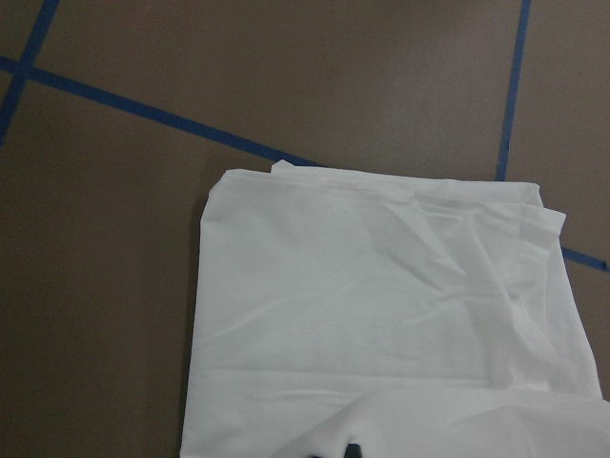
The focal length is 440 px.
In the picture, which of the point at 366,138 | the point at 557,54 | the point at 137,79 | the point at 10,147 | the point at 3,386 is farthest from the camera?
the point at 557,54

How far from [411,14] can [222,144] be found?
21.6 cm

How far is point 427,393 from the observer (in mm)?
332

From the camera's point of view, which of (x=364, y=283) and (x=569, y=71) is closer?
(x=364, y=283)

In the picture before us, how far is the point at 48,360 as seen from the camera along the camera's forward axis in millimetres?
300

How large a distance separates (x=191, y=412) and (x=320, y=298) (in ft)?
0.409

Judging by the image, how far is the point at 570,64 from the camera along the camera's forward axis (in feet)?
1.468

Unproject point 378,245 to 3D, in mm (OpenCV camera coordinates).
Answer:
(60, 12, 365)

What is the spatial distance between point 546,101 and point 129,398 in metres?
0.452

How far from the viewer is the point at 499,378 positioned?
14.79 inches

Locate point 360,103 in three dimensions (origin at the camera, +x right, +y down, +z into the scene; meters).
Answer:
(0.048, -0.110, 0.382)

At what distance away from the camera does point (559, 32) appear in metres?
0.449

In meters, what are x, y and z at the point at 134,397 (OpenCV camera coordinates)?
(-0.120, 0.116, 0.310)

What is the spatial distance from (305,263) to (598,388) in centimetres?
29.3

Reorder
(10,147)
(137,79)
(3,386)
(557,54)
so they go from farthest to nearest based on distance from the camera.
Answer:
1. (557,54)
2. (137,79)
3. (10,147)
4. (3,386)

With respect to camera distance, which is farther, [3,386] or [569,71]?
[569,71]

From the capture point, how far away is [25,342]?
29.9 centimetres

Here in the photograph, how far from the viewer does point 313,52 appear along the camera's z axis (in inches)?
14.87

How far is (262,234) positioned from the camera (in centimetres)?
33.7

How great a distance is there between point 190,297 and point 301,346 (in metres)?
0.092

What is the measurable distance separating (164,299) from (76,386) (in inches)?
3.19

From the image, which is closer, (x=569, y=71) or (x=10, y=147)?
(x=10, y=147)

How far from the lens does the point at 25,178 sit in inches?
12.29
